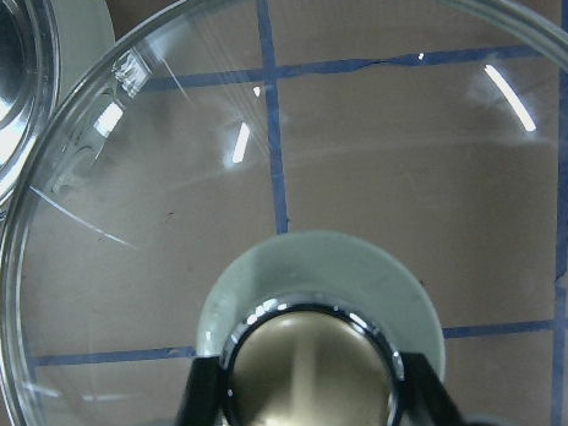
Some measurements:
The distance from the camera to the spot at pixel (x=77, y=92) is 20 cm.
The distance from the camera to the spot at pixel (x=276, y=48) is 44 cm.
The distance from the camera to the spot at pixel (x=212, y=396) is 14 cm.
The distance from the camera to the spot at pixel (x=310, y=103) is 45 cm.
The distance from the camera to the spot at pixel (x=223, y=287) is 18 cm.
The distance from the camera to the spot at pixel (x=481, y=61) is 45 cm.
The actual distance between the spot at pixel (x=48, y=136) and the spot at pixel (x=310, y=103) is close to 28 cm.
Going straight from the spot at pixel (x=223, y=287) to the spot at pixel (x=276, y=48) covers 30 cm.
